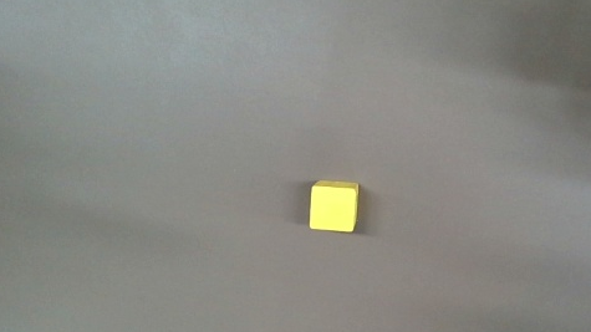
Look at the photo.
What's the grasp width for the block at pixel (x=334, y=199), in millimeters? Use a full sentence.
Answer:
For the block at pixel (x=334, y=199), the width is 51 millimeters.
